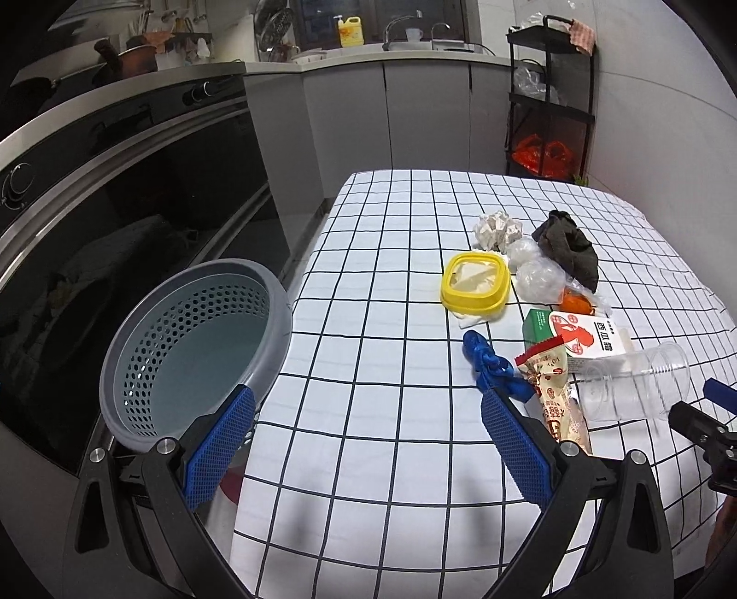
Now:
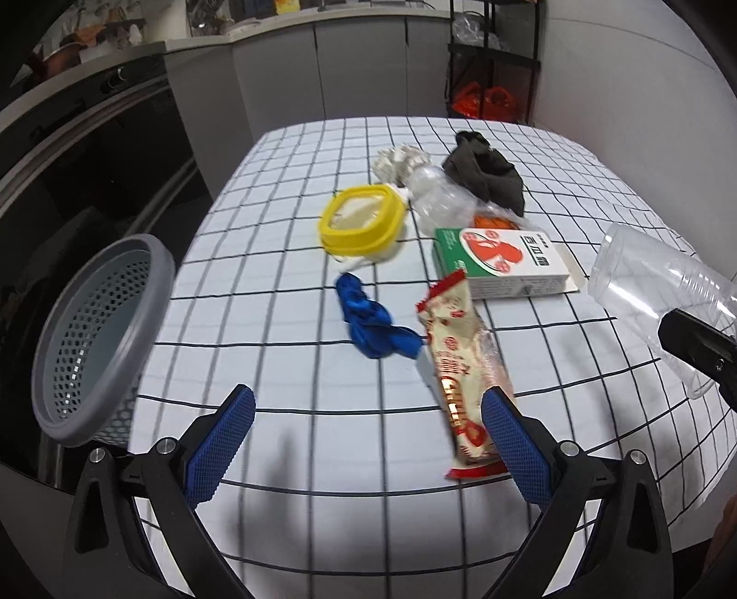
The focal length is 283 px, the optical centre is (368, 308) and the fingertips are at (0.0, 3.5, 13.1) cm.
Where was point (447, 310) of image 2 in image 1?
[549, 367]
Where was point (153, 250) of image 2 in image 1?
[266, 280]
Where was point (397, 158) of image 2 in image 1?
[498, 226]
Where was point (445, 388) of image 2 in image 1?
[553, 429]
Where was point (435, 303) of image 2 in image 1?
[535, 359]
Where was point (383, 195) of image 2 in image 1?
[495, 264]
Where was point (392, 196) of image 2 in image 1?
[503, 267]
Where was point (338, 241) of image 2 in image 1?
[459, 300]
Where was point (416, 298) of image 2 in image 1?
[516, 353]
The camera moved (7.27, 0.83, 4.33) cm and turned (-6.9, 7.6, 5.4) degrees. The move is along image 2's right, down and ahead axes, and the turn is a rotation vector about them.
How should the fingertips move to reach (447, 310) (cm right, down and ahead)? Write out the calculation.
In image 1: (549, 367)
Lens distortion: too large to triangulate
Estimated depth ≈ 14.8 cm
Right of the camera = (x − centre x) × depth / focal length = (447 − 368) × 14.8 / 283 = 4.1 cm
Down from the camera = (y − centre y) × depth / focal length = (310 − 308) × 14.8 / 283 = 0.1 cm
Offset = (right, down, depth) − fingertips = (4.1, 0.1, 14.8) − (0.0, 3.5, 13.1) = (4.1, -3.4, 1.7) cm
If I closed now, would that point be between the fingertips? no
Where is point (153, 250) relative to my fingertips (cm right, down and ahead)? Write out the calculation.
In image 1: (266, 280)
Lens distortion: too large to triangulate
Estimated depth ≈ 22.5 cm
Right of the camera ≈ -22.3 cm
Down from the camera ≈ -6.0 cm
Offset = (right, down, depth) − fingertips = (-22.3, -6.0, 22.5) − (0.0, 3.5, 13.1) = (-22.3, -9.5, 9.4) cm
If I closed now, would that point be between the fingertips? no
